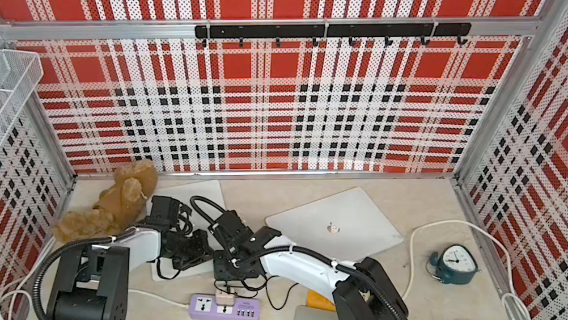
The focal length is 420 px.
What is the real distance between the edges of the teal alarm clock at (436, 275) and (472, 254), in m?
0.100
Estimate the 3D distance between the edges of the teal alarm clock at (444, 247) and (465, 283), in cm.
9.6
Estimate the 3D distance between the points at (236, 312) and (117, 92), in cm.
62.6
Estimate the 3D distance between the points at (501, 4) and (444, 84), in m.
0.208
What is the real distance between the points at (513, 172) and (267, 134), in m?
0.645
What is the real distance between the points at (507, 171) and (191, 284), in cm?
85.6
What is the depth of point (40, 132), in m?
1.098
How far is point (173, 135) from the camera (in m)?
1.186
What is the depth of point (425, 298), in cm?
98.7
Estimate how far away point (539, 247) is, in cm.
96.0
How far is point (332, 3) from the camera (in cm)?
88.9
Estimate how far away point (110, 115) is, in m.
1.117
